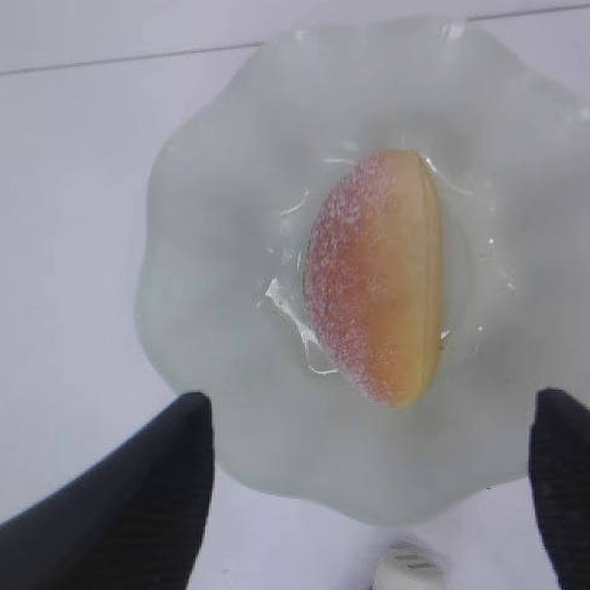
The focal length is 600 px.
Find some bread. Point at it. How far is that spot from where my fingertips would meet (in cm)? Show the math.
Where the fingertips would meet: pixel (371, 433), depth: about 12.0 cm
Bread: pixel (377, 293), depth: about 25.4 cm
Forward = object depth - fingertip depth = 25.4 - 12.0 = 13.4 cm
Right of the fingertips: about 0.5 cm
Down from the fingertips: about -2.4 cm
Straight-line distance = sqrt(forward^2 + right^2 + down^2) = sqrt(13.4^2 + 0.5^2 + (-2.4)^2) = 13.6 cm
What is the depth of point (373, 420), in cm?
30.3
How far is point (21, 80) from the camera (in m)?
0.331
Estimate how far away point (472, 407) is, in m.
0.298
